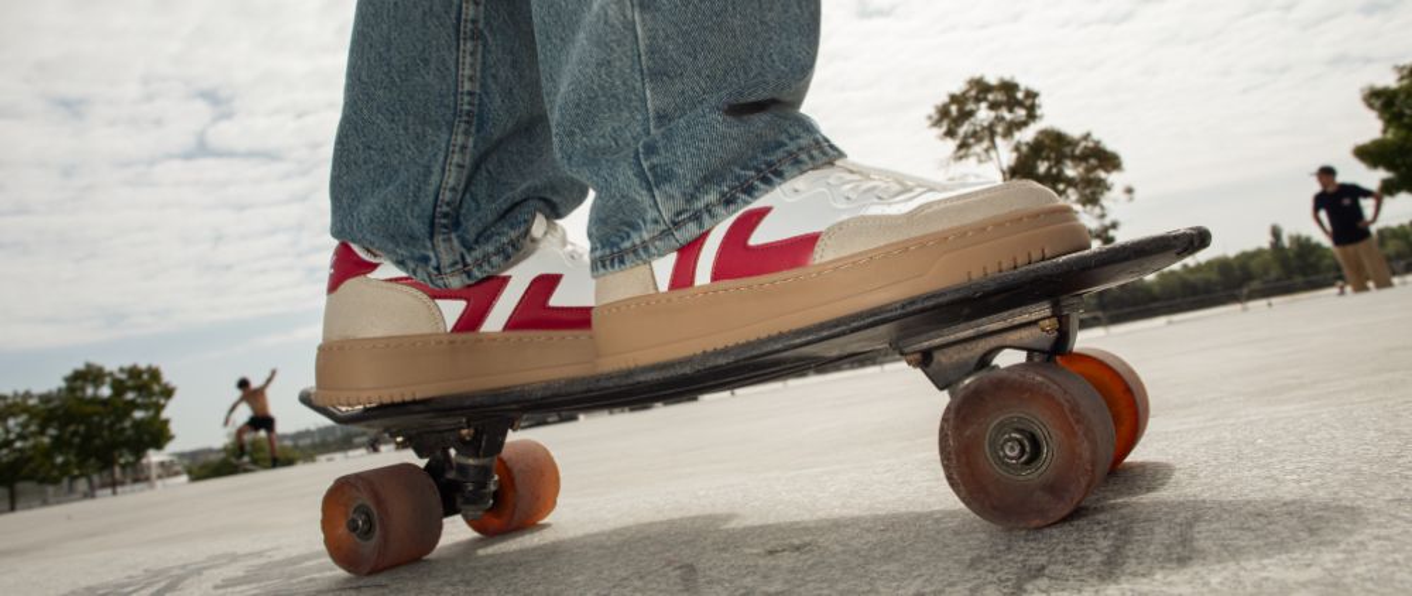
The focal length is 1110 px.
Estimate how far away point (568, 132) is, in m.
0.683
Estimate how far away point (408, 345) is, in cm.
76.3
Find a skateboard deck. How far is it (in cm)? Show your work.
Position in the image: (808, 341)
Opposite edges: (307, 404), (1203, 242)
Size in the image = √((1203 - 307)² + (404 - 242)²) = 911 px
Real size ≈ 49.7 cm
Distance from the camera = focal length · real size / size in the image = 1110 · 49.7 / 911 = 60.6 cm
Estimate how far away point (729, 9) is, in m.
0.646
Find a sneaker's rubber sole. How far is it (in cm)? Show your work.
Position in the image: (446, 363)
Opposite edges: (316, 377), (593, 352)
Size in the image = √((593 - 316)² + (377 - 352)²) = 278 px
Real size ≈ 19.2 cm
Distance from the camera = focal length · real size / size in the image = 1110 · 19.2 / 278 = 76.7 cm
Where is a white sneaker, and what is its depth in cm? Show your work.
Position in the image: (822, 259)
Opposite edges: (593, 318), (1059, 199)
Size in the image = √((1059 - 593)² + (318 - 199)²) = 481 px
Real size ≈ 26.6 cm
Distance from the camera = focal length · real size / size in the image = 1110 · 26.6 / 481 = 61.4 cm
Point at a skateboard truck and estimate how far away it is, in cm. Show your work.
Position in the image: (993, 341)
Opposite edges: (908, 363), (1078, 319)
Size in the image = √((1078 - 908)² + (363 - 319)²) = 176 px
Real size ≈ 9.4 cm
Distance from the camera = focal length · real size / size in the image = 1110 · 9.4 / 176 = 59.3 cm
